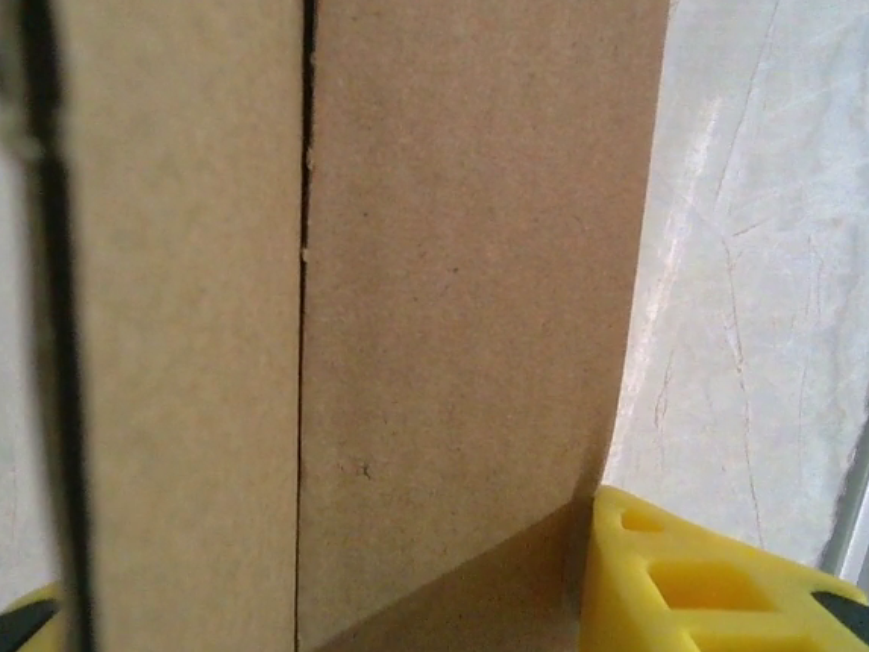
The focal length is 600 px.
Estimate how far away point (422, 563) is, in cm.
8.1
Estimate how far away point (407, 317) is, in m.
0.07
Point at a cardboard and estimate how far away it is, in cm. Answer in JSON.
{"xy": [489, 72], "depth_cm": 7.2}
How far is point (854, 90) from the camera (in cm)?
25.0
